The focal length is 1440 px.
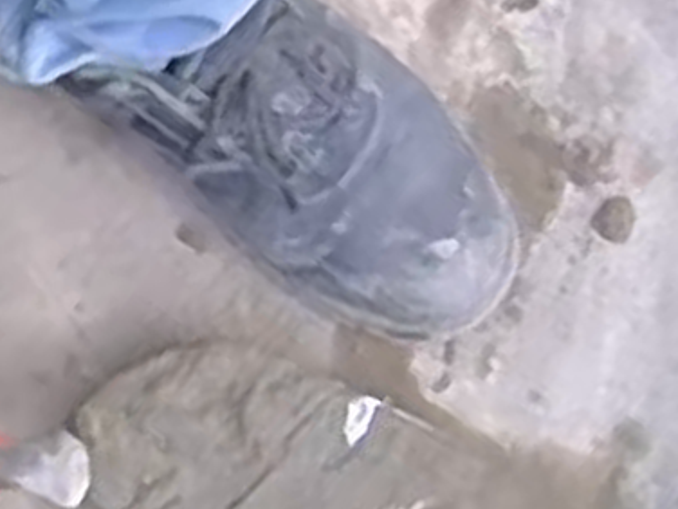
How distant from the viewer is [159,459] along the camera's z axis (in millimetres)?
579

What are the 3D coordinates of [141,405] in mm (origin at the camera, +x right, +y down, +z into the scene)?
(-79, 61, 574)

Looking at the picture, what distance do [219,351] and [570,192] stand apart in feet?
0.62

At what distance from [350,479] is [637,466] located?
0.14m

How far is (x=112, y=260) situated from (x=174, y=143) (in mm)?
92

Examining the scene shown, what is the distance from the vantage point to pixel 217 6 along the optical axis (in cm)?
47.0

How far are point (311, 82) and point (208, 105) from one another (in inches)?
1.82

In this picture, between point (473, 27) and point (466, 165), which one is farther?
point (473, 27)

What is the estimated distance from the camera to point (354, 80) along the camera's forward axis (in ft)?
1.96

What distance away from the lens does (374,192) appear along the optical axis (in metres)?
0.60

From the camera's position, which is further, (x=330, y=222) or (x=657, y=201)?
(x=657, y=201)

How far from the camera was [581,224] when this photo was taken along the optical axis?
668mm

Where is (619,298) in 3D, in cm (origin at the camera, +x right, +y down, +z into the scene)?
(12.7, 2.0, 66.5)

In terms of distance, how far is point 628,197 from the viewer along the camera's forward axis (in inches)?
26.39

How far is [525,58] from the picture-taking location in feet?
2.23

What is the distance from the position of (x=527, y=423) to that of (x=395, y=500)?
8.6cm

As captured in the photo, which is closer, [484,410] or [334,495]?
[334,495]

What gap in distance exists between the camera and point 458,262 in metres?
0.60

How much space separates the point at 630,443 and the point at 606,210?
10.6 cm

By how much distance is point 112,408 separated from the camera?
57.2 cm

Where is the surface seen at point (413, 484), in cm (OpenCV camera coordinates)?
(3.1, 9.5, 59.9)
